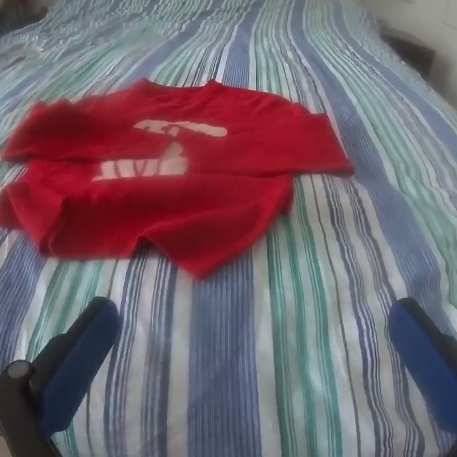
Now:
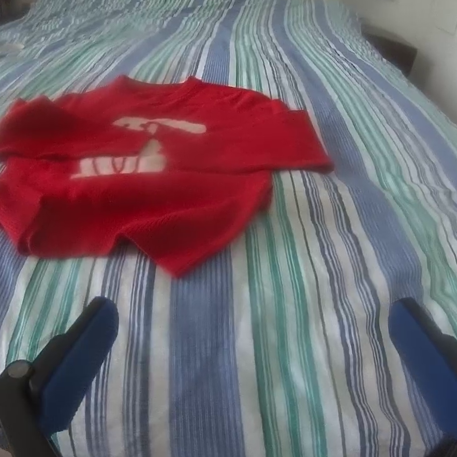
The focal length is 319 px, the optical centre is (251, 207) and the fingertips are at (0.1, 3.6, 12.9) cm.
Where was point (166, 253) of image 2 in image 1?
[188, 256]
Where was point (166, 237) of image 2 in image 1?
[188, 240]
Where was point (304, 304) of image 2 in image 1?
[323, 307]
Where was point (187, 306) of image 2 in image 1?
[208, 308]
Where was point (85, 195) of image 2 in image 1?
[106, 197]
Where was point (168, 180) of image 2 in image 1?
[190, 183]
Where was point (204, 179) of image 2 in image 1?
[225, 182]
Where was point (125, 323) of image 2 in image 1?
[146, 325]
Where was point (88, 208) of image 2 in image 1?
[110, 210]
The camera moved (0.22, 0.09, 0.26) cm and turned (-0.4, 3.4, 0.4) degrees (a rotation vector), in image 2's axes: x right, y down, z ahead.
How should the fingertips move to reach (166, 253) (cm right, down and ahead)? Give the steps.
Match in image 1: (188, 256)
Lens distortion: small
Without the rotation = (188, 256) rotated by (0.4, -3.4, -0.4) degrees = (168, 255)
Parallax in x = 168 - 166 = 2 px, too small to triangulate
Estimated depth ≈ 26.2 cm
Right of the camera ≈ -7.2 cm
Down from the camera ≈ 3.9 cm
Offset = (right, down, depth) - fingertips = (-7.2, 3.9, 26.2) - (0.1, 3.6, 12.9) = (-7.3, 0.3, 13.3) cm
Between the fingers? no
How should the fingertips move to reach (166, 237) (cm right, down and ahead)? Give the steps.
Match in image 1: (188, 240)
Lens distortion: small
Without the rotation = (188, 240) rotated by (0.4, -3.4, -0.4) degrees = (168, 239)
Parallax in x = 168 - 166 = 2 px, too small to triangulate
Estimated depth ≈ 26.4 cm
Right of the camera ≈ -7.2 cm
Down from the camera ≈ 2.5 cm
Offset = (right, down, depth) - fingertips = (-7.2, 2.5, 26.4) - (0.1, 3.6, 12.9) = (-7.3, -1.1, 13.5) cm
Between the fingers? no
